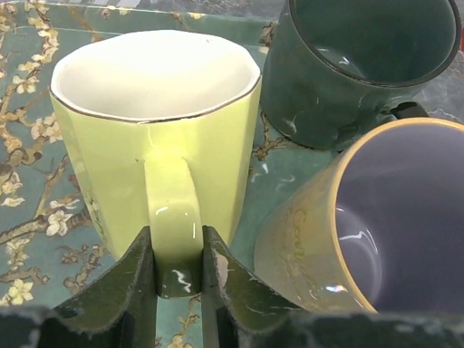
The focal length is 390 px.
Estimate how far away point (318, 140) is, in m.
0.25
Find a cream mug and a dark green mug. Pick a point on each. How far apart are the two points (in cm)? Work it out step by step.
Cream mug: pixel (155, 90), depth ≈ 17.2 cm
Dark green mug: pixel (366, 38), depth ≈ 25.7 cm
Offset in the image plane ≈ 14.4 cm
Depth offset = 25.7 - 17.2 = 8.5 cm
Straight-line distance = √(offset in the image plane² + depth offset²) = √(14.4² + 8.5²) = 16.7 cm
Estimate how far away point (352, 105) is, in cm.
20.4
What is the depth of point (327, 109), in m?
0.21
